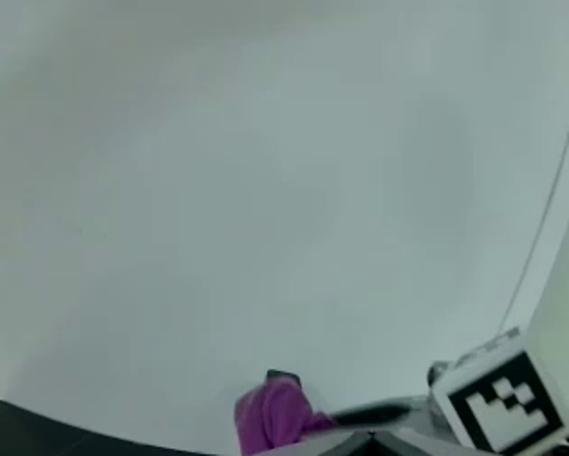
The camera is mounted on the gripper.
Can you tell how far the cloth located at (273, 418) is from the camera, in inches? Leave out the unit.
7.1
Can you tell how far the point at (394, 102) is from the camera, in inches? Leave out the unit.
13.3
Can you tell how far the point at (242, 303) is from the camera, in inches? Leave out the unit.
13.0
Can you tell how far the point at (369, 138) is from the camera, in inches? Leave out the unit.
13.2
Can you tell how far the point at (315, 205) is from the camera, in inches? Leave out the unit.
13.1
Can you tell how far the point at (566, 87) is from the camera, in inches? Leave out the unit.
14.6
